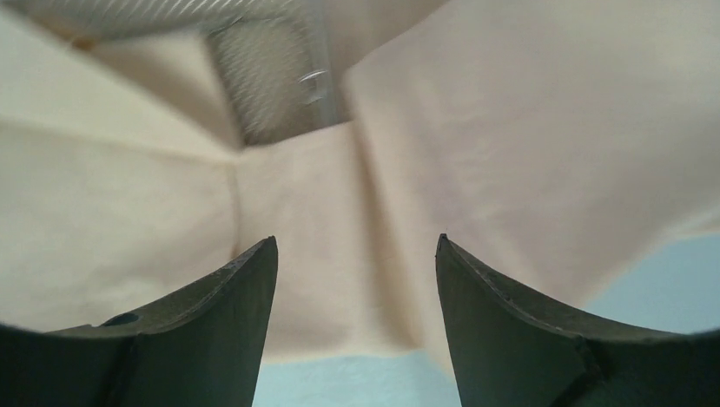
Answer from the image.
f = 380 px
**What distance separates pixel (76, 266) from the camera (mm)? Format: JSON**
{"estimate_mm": 280}

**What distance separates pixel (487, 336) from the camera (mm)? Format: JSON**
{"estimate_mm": 90}

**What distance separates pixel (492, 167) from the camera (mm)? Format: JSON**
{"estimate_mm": 295}

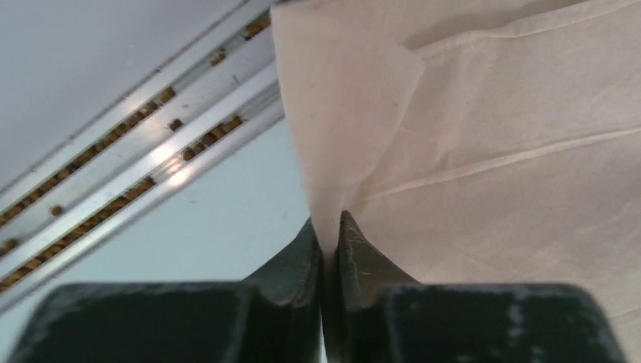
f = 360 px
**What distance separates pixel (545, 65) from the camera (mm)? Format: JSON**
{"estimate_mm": 168}

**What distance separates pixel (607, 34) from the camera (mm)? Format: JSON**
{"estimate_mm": 162}

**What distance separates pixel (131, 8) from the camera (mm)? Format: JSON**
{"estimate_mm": 184}

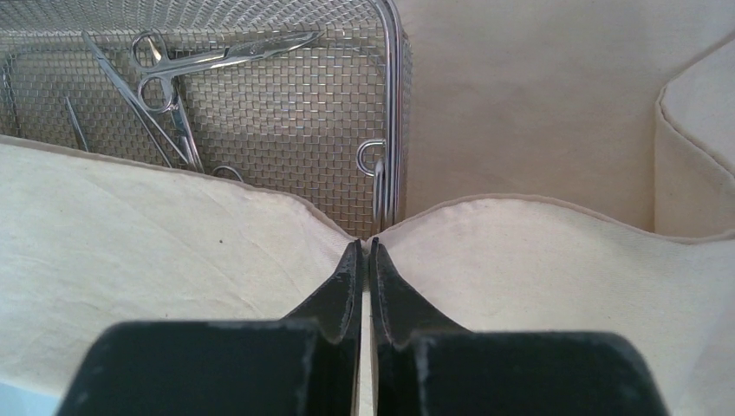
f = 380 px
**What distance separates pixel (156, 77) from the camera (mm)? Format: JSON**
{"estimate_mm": 253}

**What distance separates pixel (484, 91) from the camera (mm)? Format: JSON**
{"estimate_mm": 207}

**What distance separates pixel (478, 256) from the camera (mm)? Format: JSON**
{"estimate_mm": 213}

